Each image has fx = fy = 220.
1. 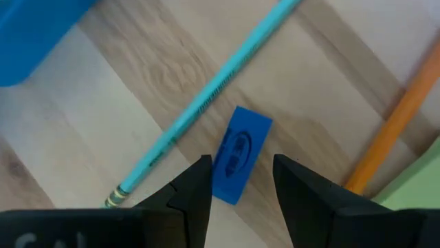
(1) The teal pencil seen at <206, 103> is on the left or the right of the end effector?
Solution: left
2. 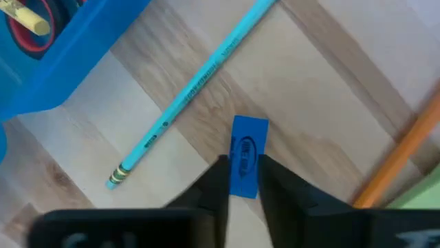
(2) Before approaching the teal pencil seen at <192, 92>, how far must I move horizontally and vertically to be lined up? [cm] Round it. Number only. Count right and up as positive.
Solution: -3, 3
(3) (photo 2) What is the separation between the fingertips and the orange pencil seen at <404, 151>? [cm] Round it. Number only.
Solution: 9
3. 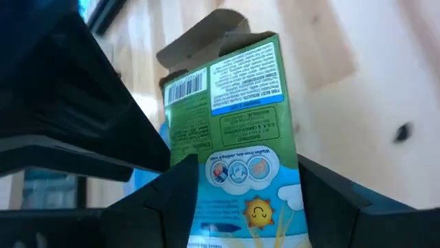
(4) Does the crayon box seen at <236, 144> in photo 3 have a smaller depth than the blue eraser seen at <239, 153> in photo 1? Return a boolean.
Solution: True
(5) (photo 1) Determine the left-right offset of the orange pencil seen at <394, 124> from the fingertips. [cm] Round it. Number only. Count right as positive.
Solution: 7
